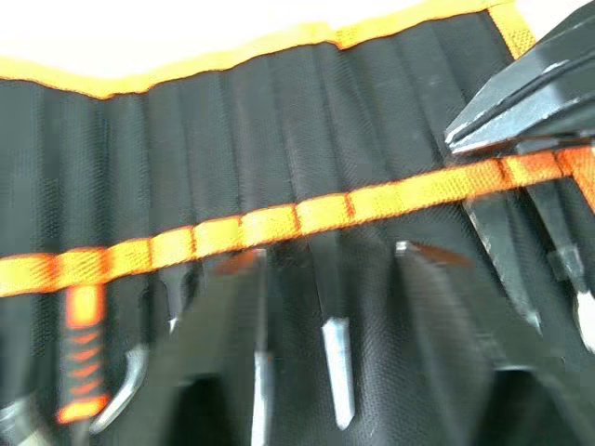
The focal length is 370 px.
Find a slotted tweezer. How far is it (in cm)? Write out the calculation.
Position in the image: (337, 373)
Endpoints: (322, 233), (346, 428)
Apparent size = sqrt((346 - 322)^2 + (428 - 233)^2) = 196 px
True size ≈ 5.1 cm
Depth = focal length * true size / apparent size = 370 * 5.1 / 196 = 9.6 cm
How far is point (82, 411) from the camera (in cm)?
9.9
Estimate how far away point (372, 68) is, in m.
0.127
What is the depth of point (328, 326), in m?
0.100
